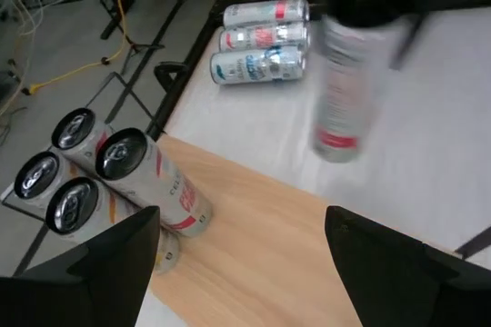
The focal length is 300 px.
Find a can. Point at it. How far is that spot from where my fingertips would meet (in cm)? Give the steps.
Where the fingertips would meet: pixel (240, 217), depth ≈ 11.0 cm
Can: pixel (136, 171), depth ≈ 24.6 cm
Ahead = object depth - fingertip depth = 24.6 - 11.0 = 13.6 cm
Right of the fingertips ≈ -7.4 cm
Down from the fingertips ≈ -1.5 cm
Straight-line distance = sqrt(ahead^2 + right^2 + down^2) = sqrt(13.6^2 + (-7.4)^2 + (-1.5)^2) = 15.6 cm
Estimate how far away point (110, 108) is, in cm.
200.5
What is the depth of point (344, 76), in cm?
22.2
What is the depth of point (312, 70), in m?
0.492
